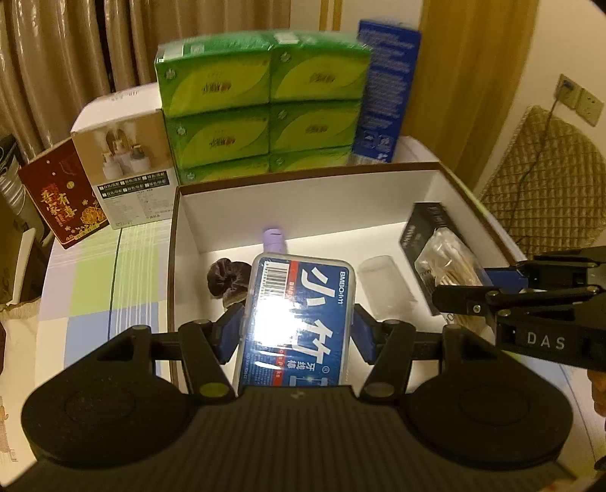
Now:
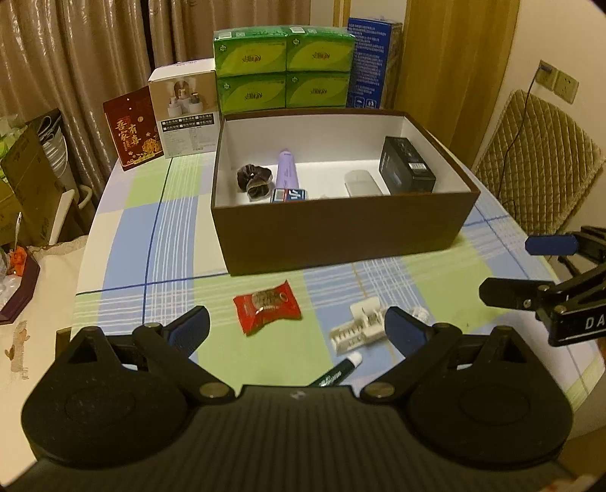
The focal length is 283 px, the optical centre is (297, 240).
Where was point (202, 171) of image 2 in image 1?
[159, 253]
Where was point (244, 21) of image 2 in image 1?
[214, 25]
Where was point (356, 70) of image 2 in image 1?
[368, 97]
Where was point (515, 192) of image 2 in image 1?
[528, 221]
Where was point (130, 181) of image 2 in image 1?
[72, 267]
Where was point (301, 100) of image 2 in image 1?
[291, 142]
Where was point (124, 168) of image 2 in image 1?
[64, 246]
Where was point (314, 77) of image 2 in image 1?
[311, 109]
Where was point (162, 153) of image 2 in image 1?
[107, 223]
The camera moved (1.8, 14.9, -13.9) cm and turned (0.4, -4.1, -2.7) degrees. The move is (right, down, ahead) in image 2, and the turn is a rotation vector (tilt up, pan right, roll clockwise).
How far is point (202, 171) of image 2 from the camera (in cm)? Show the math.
Same point in image 1: (159, 253)
Lens distortion: too large to triangulate
Estimated depth ≈ 51.2 cm
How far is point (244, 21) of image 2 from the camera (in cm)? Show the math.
Same point in image 1: (214, 25)
Lens distortion: too large to triangulate
Estimated depth ≈ 103.6 cm
